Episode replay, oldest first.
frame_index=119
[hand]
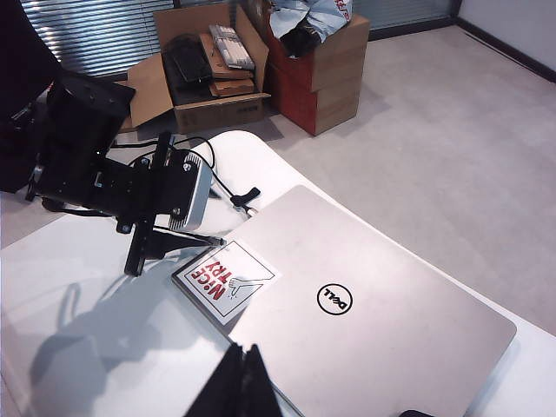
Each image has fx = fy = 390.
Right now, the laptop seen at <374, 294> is 37.8 cm from the gripper tips.
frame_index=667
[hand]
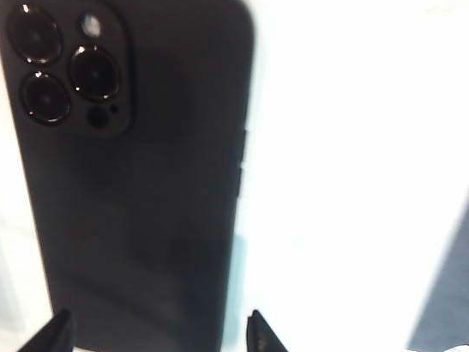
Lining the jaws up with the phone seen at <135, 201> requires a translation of 1.4 cm left and 0.3 cm up.
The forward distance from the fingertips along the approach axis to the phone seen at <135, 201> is 4.8 cm.
